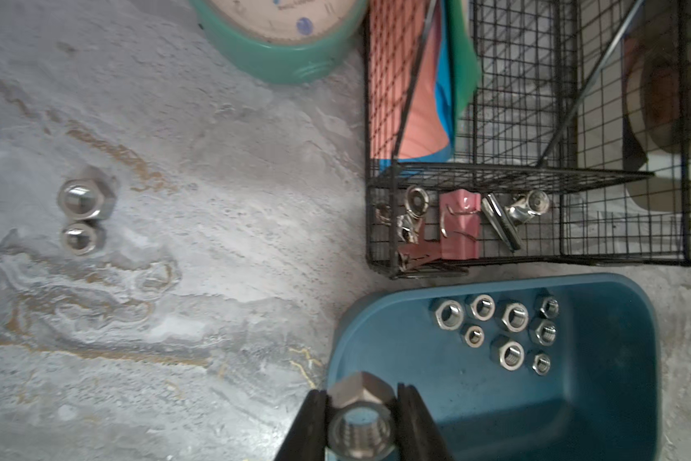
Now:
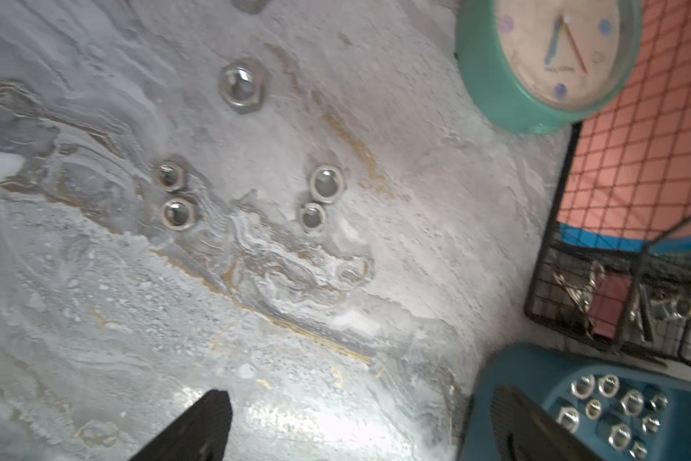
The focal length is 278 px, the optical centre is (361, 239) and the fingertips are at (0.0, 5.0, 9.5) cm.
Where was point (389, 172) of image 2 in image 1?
[163, 167]
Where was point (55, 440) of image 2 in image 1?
out of view
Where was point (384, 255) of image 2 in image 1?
[186, 251]
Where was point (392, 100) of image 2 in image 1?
[143, 93]
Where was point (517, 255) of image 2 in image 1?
[341, 206]
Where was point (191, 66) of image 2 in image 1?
out of view
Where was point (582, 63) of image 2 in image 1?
out of view
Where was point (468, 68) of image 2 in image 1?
[211, 35]
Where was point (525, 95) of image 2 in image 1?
[259, 45]
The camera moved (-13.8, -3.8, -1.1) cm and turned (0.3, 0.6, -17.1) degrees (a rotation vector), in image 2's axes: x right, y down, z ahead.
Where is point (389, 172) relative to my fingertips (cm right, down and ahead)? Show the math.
Same point in image 1: (163, 167)
Lens distortion: small
With the camera's turn undone = (163, 167) rotated by (-0.3, -0.6, 17.1) degrees = (189, 112)
Disparity in x = 189 - 389 = -200 px
Pixels from centre = 189 - 361 = -172 px
Depth = (focal length × move right - pixels from centre × move ahead) / disparity = (278 × (-13.8) - (-172) × (-1.1)) / (-200) = (-3836.4 - 189.2) / (-200) = -4025.6 / (-200) = 20.1 cm
Right of the camera ≈ 2.0 cm
Down from the camera ≈ -4.5 cm
Offset = (right, down, depth) - fingertips = (2.0, -4.5, 20.1) - (0.0, 5.0, 9.5) = (2.0, -9.5, 10.6) cm
Between the fingers? no
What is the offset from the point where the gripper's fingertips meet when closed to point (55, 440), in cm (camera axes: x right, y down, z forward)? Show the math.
Same point in image 1: out of view, so can't triangulate
Estimated depth ≈ 16.6 cm
Right of the camera ≈ -18.4 cm
Down from the camera ≈ 11.3 cm
Offset = (right, down, depth) - fingertips = (-18.4, 11.3, 16.6) - (0.0, 5.0, 9.5) = (-18.4, 6.3, 7.1) cm
Between the fingers? no
